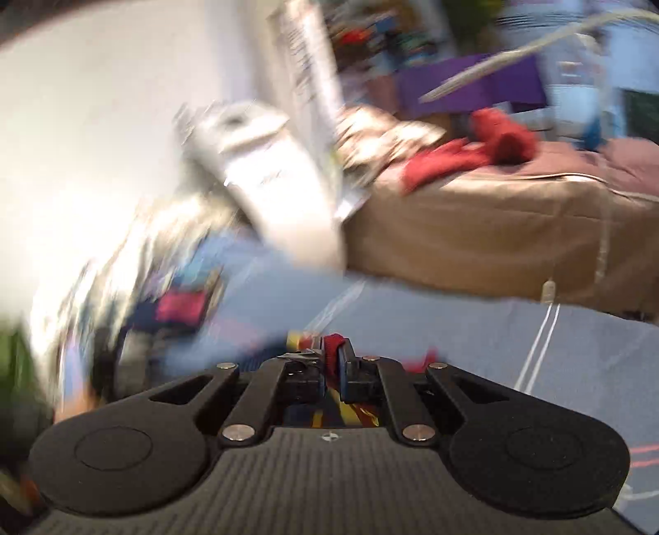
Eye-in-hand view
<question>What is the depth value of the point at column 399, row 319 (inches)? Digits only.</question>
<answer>15.6</answer>
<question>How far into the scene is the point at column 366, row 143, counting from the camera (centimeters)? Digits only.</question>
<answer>114.6</answer>
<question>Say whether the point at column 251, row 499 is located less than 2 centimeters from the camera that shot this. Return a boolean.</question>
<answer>False</answer>
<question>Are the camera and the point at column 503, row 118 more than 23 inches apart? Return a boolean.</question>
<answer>True</answer>
